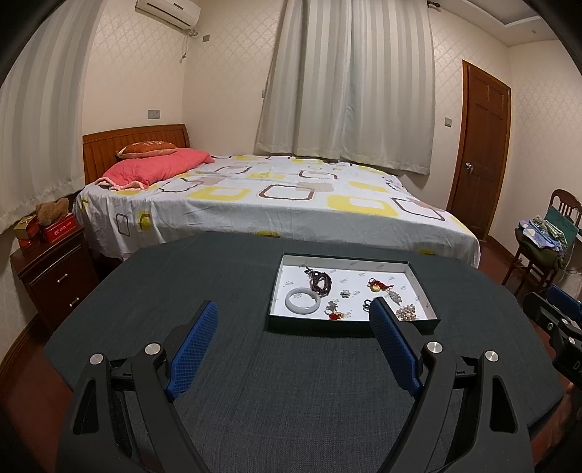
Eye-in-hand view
What's the front-to-back distance from the dark cloth table seen at column 255, row 364 to the bed seen at column 273, row 203, relative to the camera? In meters, please.
=> 0.467 meters
Which one is farther, camera-wise: the red-corded gold charm seen at column 377, row 286 or the surface at column 352, row 220?
=> the surface at column 352, row 220
The pearl brooch seen at column 407, row 312 closer than 0.9 meters to the lens? (yes/no)
=> yes
distance the dark cloth table seen at column 255, row 364 and the red-corded gold charm seen at column 377, row 286
In meters, please.
=> 0.318 meters
Please determine whether the surface at column 368, row 366 is closer to the camera than the surface at column 117, row 281. (yes/no)
=> yes
